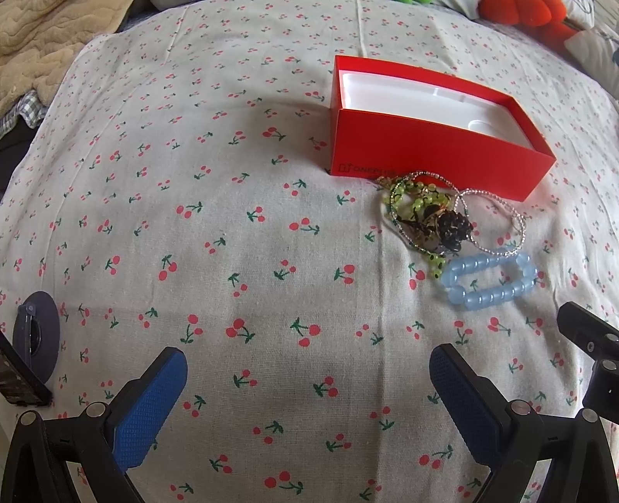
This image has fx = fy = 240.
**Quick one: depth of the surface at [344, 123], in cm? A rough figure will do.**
16 cm.

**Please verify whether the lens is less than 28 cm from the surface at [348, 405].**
yep

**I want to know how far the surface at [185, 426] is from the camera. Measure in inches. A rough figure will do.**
That's 5 in.

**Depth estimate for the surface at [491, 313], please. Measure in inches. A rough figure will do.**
Around 6 in.

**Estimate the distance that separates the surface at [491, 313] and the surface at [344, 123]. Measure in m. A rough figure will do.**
Roughly 0.15 m in a straight line.

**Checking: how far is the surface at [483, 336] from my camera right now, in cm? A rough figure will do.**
About 14 cm.

